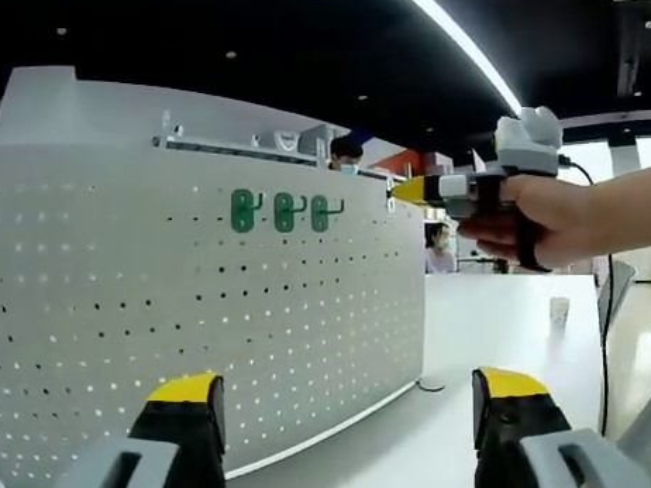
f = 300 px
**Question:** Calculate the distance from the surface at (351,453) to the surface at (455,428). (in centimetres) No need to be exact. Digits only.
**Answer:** 16

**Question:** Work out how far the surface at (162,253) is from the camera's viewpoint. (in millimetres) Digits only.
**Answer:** 245

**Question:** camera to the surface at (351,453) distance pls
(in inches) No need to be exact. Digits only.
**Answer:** 13

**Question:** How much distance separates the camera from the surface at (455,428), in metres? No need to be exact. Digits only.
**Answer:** 0.35

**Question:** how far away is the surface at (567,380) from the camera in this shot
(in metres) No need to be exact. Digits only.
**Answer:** 0.38

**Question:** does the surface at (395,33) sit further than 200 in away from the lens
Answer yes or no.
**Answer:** no

